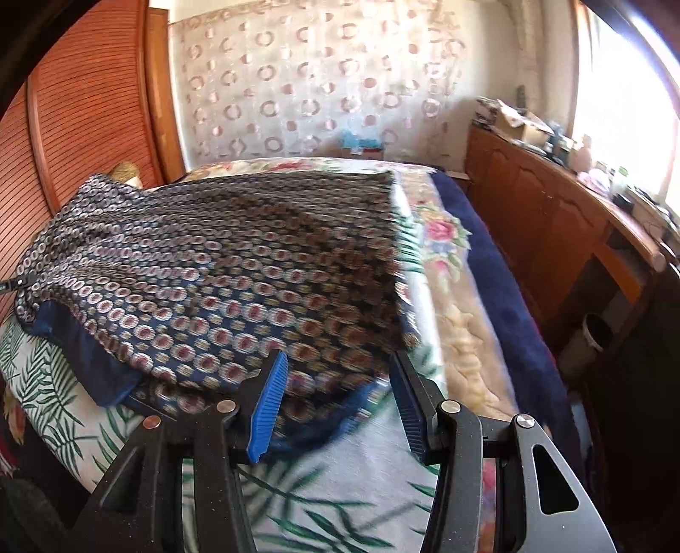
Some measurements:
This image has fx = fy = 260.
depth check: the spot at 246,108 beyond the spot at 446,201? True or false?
True.

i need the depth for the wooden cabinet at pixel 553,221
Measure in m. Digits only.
0.87

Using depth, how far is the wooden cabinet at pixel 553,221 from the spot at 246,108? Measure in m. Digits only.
2.14

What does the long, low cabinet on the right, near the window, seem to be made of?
It seems to be made of reddish-brown wood.

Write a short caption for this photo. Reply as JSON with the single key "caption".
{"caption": "A gripper reaching toward a dark patterned cloth in a bright bedroom"}

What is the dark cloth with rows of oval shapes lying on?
It is lying on a bed covered with leaf-print and floral bedding.

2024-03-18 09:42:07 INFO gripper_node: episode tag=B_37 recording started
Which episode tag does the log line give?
The log line gives the episode tag B_37.

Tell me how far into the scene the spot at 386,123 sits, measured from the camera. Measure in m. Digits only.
1.65

